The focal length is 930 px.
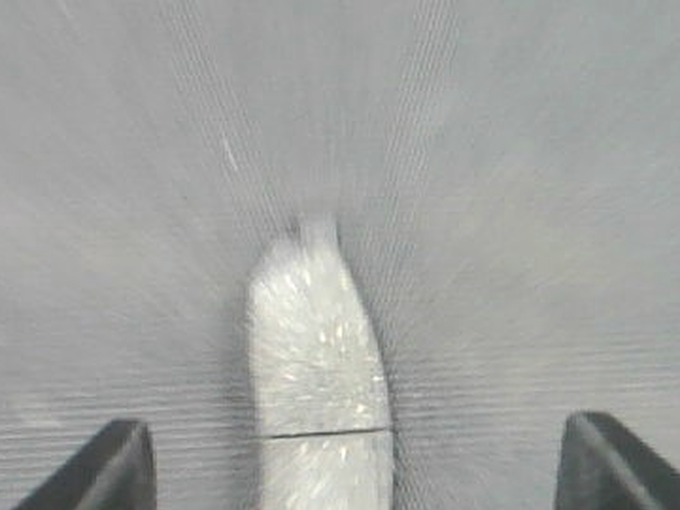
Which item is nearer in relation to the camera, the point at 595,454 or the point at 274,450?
the point at 595,454

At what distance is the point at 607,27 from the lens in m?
0.282

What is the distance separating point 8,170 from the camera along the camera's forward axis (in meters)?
0.270

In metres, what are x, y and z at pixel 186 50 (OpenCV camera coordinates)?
(-0.046, -0.061, 0.278)

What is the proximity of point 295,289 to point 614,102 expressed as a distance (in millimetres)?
112

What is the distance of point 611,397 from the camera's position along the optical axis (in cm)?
26.5

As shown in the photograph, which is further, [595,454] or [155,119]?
[155,119]

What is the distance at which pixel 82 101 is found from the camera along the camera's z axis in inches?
10.80

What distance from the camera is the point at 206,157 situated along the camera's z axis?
273 mm

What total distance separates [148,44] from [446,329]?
122 mm

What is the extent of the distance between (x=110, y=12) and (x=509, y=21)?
12.0cm

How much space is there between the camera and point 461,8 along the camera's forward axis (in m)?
0.282

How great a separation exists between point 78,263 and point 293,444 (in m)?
0.080

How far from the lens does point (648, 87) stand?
0.918ft

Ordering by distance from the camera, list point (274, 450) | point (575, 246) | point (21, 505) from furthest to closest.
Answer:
point (575, 246) > point (274, 450) > point (21, 505)

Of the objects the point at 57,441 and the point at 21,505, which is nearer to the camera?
the point at 21,505

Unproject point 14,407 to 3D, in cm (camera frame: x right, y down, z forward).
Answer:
(-9.0, 4.2, 26.0)

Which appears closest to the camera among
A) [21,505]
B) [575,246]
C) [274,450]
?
[21,505]

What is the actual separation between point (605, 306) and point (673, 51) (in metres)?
0.082

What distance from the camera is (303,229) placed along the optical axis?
0.270 meters

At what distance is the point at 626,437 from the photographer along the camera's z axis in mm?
107

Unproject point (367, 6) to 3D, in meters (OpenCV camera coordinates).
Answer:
(0.008, -0.075, 0.282)

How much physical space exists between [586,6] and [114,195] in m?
0.153
